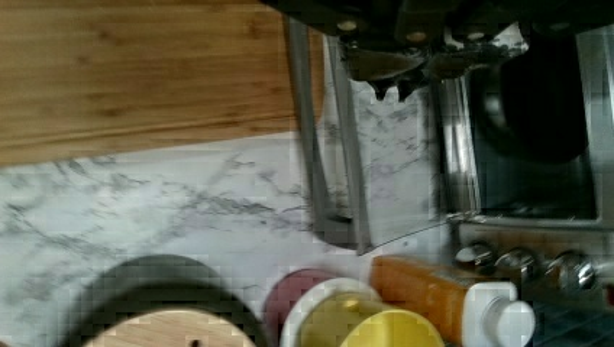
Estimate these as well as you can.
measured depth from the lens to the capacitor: Not in frame
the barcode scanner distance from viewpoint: Not found
